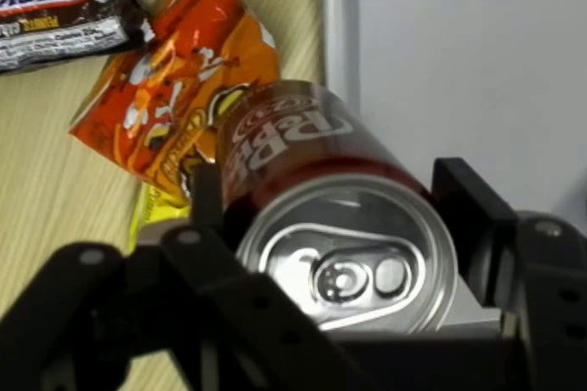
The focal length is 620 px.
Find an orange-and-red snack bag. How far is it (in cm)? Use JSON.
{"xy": [170, 86], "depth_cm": 28.5}
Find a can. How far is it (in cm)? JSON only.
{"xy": [348, 239], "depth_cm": 14.3}
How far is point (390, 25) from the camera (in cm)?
31.5
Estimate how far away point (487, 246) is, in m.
0.134
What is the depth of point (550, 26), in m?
0.317
